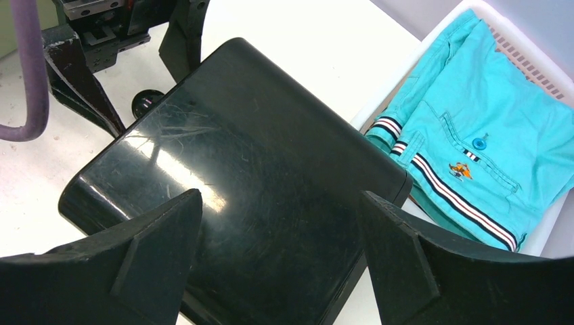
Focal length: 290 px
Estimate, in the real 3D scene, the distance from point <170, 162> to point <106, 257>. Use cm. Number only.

13

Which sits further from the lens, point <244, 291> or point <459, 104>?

point <459, 104>

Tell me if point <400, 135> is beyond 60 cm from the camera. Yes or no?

No

